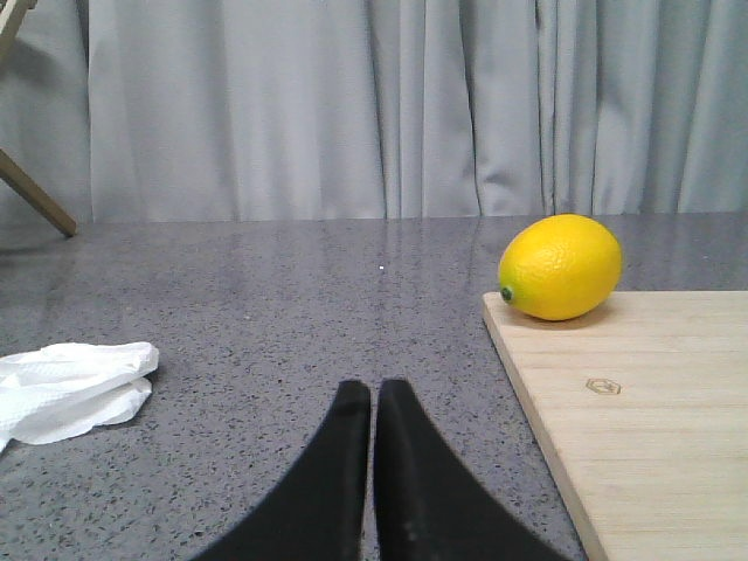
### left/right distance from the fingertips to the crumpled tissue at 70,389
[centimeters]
16.0 cm left

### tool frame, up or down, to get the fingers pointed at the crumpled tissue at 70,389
down

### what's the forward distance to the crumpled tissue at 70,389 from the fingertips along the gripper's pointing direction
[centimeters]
17.1 cm

